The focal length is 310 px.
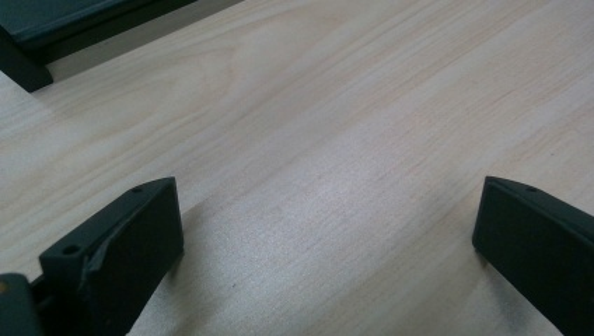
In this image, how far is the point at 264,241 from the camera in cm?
9.9

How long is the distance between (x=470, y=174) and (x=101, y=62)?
0.16m

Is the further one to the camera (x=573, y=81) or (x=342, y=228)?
(x=573, y=81)

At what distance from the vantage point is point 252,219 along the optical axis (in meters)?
0.10

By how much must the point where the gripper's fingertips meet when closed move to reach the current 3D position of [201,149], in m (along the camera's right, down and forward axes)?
(-0.046, -0.015, 0.001)

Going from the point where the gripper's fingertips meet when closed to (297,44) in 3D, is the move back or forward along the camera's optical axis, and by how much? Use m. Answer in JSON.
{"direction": "forward", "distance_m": 0.025}

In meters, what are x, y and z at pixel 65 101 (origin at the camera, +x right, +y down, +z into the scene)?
(-0.095, -0.027, 0.124)

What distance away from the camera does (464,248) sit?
9.8 cm

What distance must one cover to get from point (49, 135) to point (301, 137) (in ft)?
0.32

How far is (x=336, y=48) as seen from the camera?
0.14 m

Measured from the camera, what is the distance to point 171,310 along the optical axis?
0.09m

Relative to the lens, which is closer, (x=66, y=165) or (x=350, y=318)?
(x=350, y=318)

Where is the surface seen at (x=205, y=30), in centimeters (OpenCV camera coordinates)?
(-4.3, -6.5, 14.3)

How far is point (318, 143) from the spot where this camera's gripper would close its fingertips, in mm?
17

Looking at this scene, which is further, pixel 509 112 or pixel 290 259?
pixel 509 112

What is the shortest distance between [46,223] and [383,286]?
0.11m

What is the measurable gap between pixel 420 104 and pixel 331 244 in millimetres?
69

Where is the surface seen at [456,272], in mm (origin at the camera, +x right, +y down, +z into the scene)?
(50, 33, 95)

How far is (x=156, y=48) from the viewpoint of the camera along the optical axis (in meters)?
0.14

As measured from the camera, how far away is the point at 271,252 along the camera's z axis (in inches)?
3.85

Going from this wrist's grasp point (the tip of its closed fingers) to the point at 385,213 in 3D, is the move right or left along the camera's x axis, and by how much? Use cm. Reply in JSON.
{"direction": "right", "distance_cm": 2.1}

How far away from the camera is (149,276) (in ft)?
0.23

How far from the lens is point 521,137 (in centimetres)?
11.7

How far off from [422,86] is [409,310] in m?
0.09

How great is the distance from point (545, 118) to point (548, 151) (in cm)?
1.6
